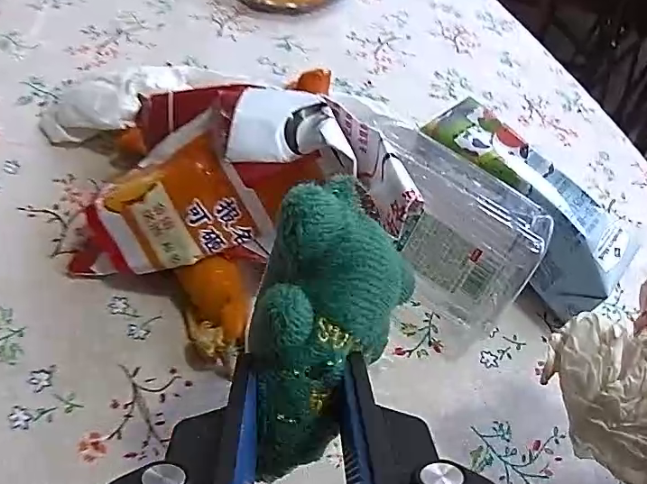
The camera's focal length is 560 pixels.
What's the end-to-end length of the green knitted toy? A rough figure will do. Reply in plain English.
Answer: Best guess, 61 mm.
